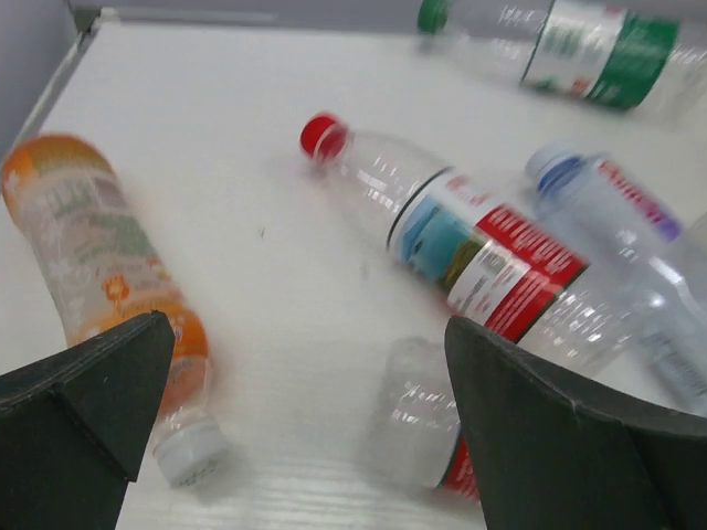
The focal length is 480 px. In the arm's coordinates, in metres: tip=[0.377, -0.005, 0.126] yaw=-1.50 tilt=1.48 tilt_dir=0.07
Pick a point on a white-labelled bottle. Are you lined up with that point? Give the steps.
White-labelled bottle: pixel (508, 275)
Going straight down, the gripper lands at: (315, 432)
Offset right in the picture ≈ 0.095 m
Offset up in the picture ≈ 0.060 m
Picture right, in the arm's axes = (cos(yaw), sin(yaw)) = (cos(-1.50), sin(-1.50)) = (0.071, -0.997)
Picture up, in the arm's axes = (-sin(yaw), cos(yaw)) = (0.997, 0.071)
Move = offset right × picture right + offset up × picture up = 0.095 × (0.071, -0.997) + 0.060 × (0.997, 0.071) = (0.067, -0.090) m
Target = tip + move = (0.377, -0.005) + (0.067, -0.090) = (0.444, -0.095) m
Length of the move = √(0.067² + (-0.090)²) = 0.112 m
Lined up (within 0.02 m)? 0.112 ≥ 0.02, so no
